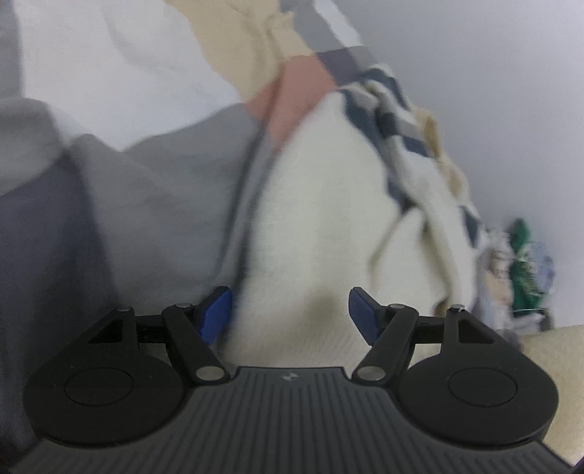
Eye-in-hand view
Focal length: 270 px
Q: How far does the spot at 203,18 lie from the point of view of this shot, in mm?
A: 218
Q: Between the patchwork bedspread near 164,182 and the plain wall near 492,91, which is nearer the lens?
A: patchwork bedspread
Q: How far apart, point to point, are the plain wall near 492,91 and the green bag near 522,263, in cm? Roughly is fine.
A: 81
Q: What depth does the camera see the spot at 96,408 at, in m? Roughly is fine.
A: 0.04
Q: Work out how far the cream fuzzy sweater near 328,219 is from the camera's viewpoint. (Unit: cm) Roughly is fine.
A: 21
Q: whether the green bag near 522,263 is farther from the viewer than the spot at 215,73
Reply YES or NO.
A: YES.
